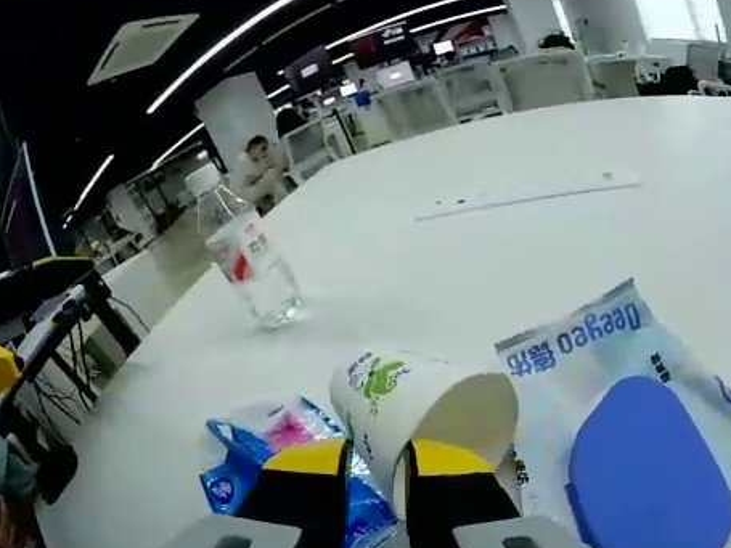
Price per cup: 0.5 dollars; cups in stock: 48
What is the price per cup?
0.5 dollars
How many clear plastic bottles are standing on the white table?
Just one.
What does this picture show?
It shows a gripper reaching for a tipped-over paper cup on a white table in an office.
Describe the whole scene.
A gripper with yellow and black fingertips is at a paper cup lying on its side on a white table, with packets, a blue object and a clear bottle around it. Behind the table is an office with desks, chairs, screens and a seated person under long ceiling lights.
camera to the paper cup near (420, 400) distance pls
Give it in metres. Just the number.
0.117
